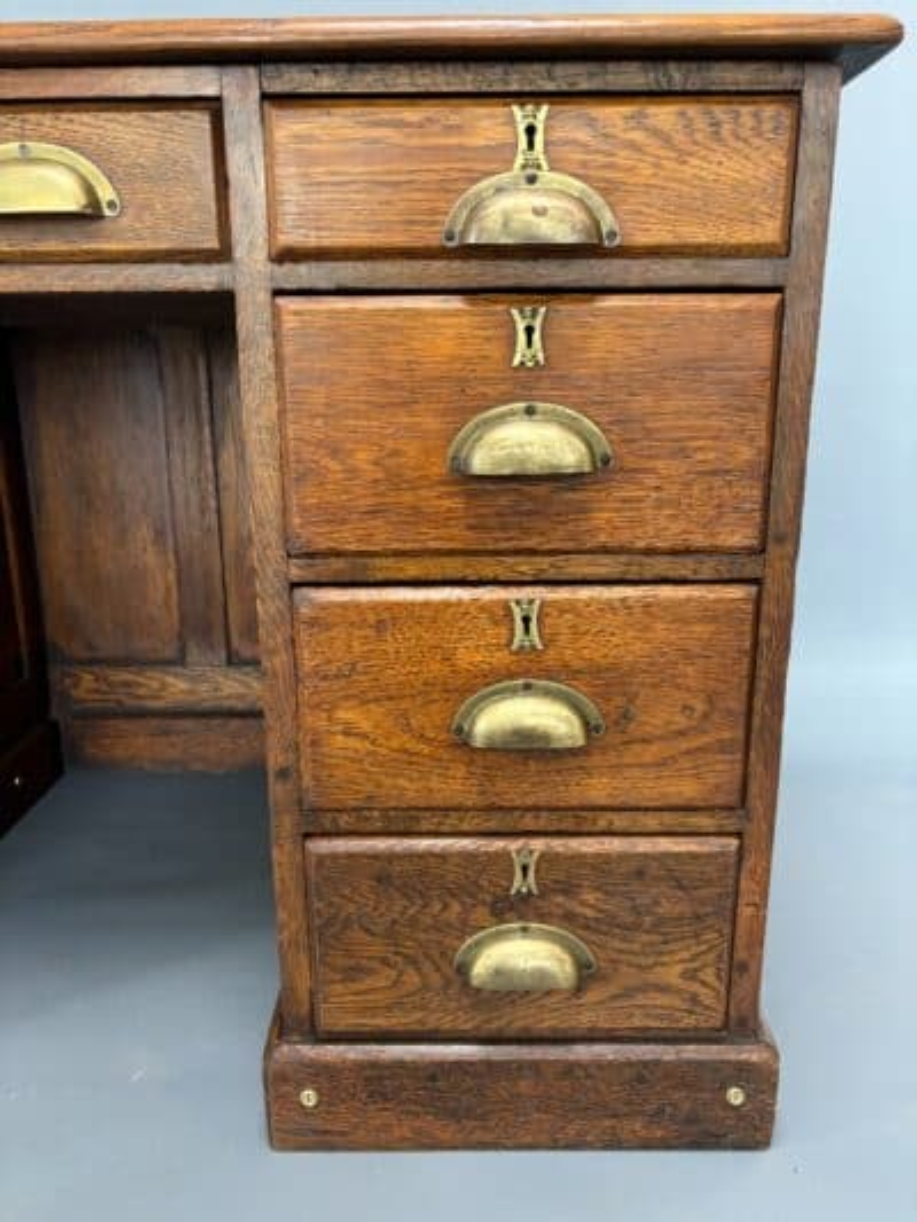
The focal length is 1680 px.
Say the depth of the lower drawer near 521,934. Answer: Roughly 115.0 centimetres.
Say the depth of the tarnished brass hardware near 530,200. Answer: Roughly 101.1 centimetres.
Say the depth of the drawer front near 583,143. Answer: Roughly 101.6 centimetres.
Say the depth of the spot at 695,826. Answer: Roughly 113.1 centimetres.
Say the depth of the spot at 276,207. Answer: Roughly 102.8 centimetres.
